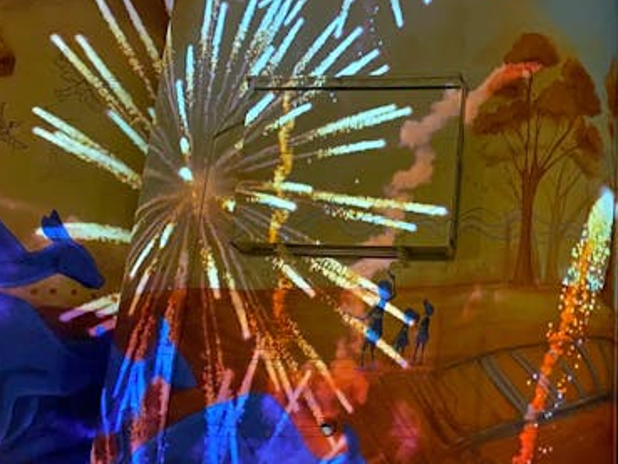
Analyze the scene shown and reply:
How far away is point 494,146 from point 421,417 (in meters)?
3.48

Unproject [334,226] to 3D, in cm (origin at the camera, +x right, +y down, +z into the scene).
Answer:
(32, -6, 1323)

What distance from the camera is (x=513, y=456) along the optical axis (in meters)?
11.8

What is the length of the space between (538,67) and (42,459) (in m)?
8.32

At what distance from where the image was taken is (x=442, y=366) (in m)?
12.3

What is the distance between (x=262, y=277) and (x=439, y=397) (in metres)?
2.75

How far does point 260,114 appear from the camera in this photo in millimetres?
14120

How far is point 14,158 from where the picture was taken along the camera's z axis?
1602 cm

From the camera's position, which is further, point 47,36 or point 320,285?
point 47,36

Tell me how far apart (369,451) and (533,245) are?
312cm

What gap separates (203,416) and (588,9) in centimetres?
717

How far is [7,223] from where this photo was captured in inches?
617

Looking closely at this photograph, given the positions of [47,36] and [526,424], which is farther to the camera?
[47,36]

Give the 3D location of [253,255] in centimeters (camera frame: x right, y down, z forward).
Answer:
(-69, 30, 1355)

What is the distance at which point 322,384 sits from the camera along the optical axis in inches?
500

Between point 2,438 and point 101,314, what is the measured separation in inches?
84.3

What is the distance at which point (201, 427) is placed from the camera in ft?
42.4

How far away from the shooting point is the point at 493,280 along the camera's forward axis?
1253cm

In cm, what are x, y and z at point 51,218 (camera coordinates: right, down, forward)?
(-372, -19, 1571)

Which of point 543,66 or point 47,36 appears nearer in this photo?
point 543,66

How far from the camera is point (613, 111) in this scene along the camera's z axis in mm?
13505
